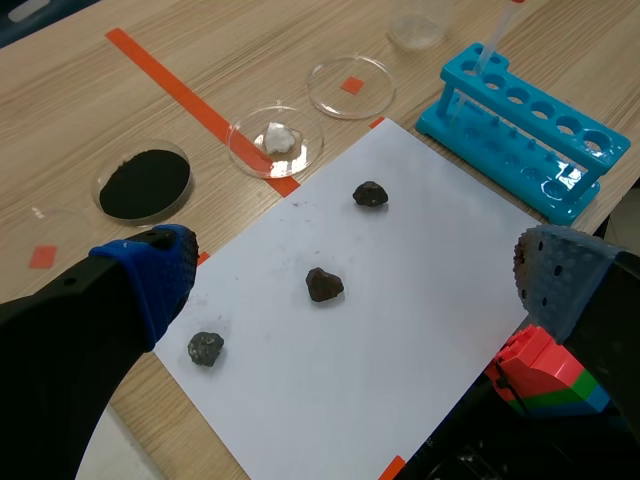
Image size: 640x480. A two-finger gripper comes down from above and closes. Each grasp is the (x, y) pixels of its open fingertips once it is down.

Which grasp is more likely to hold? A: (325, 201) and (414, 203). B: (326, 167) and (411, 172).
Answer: A

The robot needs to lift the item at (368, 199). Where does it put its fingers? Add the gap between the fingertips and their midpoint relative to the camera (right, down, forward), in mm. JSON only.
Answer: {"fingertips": [[333, 194], [406, 203]], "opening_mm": 63, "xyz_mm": [40, -41, 338]}

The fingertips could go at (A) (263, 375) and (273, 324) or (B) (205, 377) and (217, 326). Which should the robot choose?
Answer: B

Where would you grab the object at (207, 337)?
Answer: [[185, 376], [229, 324]]

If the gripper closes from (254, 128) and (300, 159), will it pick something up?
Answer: Yes

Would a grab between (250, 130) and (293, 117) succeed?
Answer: No

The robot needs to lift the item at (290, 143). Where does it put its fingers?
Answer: [[252, 144], [305, 137]]

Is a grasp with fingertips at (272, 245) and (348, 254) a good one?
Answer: No

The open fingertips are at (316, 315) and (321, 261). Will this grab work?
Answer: Yes

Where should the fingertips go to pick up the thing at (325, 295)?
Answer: [[294, 288], [356, 287]]

